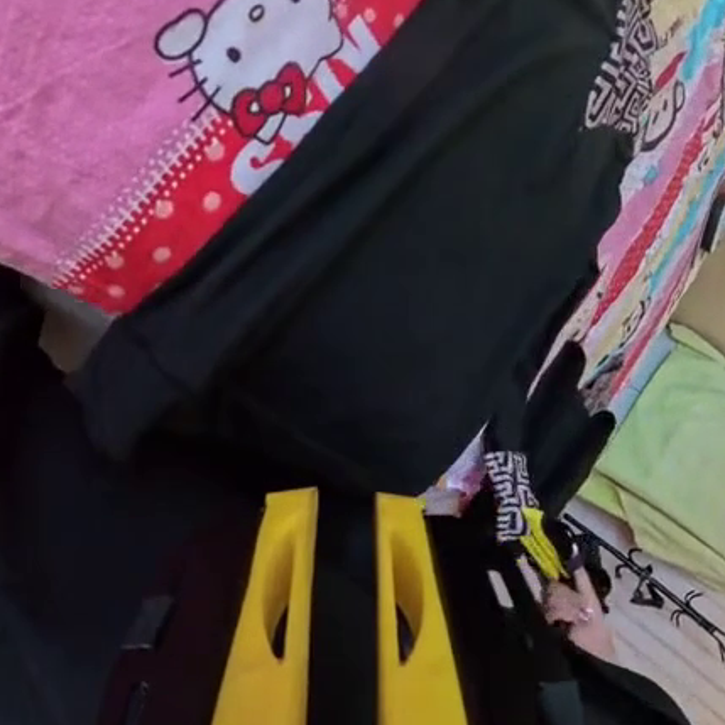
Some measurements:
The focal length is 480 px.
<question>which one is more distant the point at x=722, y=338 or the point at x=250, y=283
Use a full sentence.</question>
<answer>Of the pair the point at x=722, y=338 and the point at x=250, y=283, the one farther out is the point at x=722, y=338.</answer>
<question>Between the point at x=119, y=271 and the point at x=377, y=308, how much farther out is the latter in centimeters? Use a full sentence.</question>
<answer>The depth gap between the point at x=119, y=271 and the farther point at x=377, y=308 is 11.2 centimeters.</answer>
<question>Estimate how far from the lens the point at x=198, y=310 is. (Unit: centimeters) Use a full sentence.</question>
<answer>Relative to the camera, the point at x=198, y=310 sits at a depth of 23.2 centimeters.</answer>
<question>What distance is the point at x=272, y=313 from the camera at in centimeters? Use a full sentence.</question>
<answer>The range from the camera to the point at x=272, y=313 is 25.3 centimeters.</answer>
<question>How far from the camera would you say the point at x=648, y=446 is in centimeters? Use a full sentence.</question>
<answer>As far as I can tell, the point at x=648, y=446 is 225.6 centimeters from the camera.</answer>
